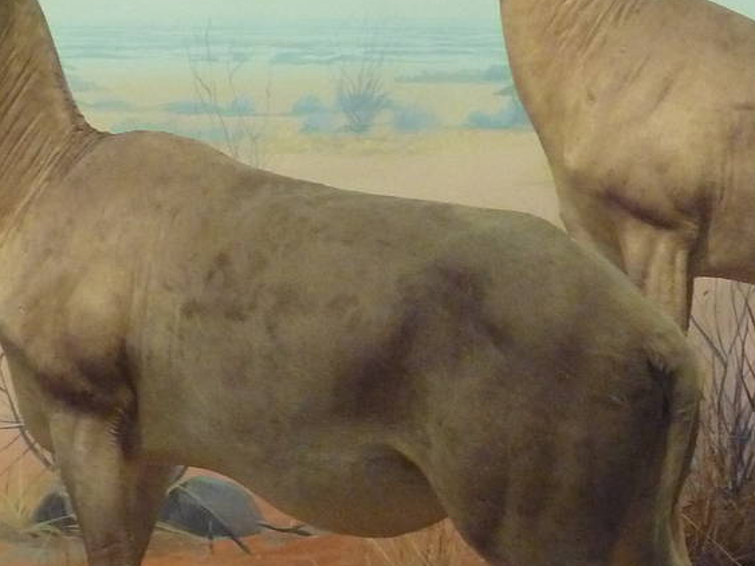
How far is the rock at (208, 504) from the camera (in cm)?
535.0
